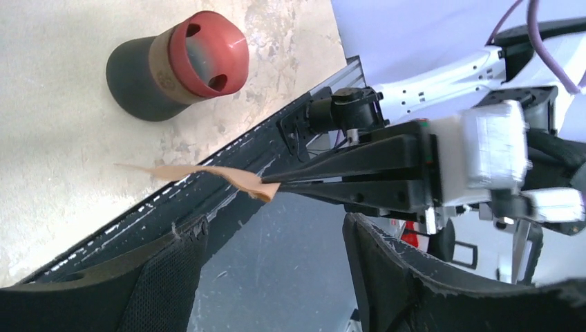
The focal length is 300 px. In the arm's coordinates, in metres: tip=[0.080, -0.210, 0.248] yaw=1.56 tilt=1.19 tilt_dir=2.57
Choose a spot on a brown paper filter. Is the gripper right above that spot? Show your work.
Brown paper filter: pixel (167, 176)
Going straight down, the gripper lands at: (92, 202)
Error right in the picture: about 0.074 m
Error up in the picture: about 0.030 m
Picture right, in the arm's axes = (cos(yaw), sin(yaw)) = (cos(1.56), sin(1.56)) = (0.011, 1.000)
Picture up, in the arm's axes = (-sin(yaw), cos(yaw)) = (-1.000, 0.011)
Move = error right * picture right + error up * picture up = 0.074 * (0.011, 1.000) + 0.030 * (-1.000, 0.011) = (-0.029, 0.074) m
Target = tip + move = (0.080, -0.210) + (-0.029, 0.074) = (0.051, -0.136) m
Length of the move = sqrt((-0.029)^2 + 0.074^2) = 0.079 m
Lined up (within 0.02 m)? 0.079 >= 0.02, so no
